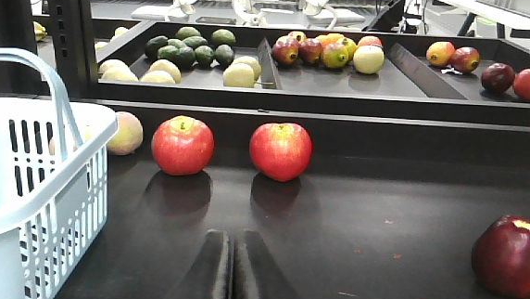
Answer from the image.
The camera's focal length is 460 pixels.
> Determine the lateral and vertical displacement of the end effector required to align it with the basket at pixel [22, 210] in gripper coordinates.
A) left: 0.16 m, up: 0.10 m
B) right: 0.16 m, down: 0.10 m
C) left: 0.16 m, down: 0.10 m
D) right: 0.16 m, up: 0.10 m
C)
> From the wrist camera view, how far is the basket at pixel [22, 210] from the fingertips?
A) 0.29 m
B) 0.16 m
A)
